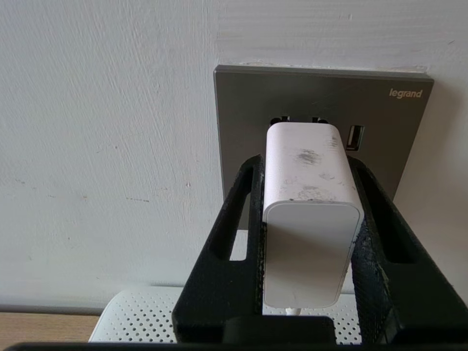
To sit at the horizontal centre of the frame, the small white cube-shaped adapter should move left.
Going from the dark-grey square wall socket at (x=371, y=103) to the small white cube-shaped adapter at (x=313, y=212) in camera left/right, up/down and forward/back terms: 2.7 centimeters to the left, 3.9 centimeters down and 3.3 centimeters back.
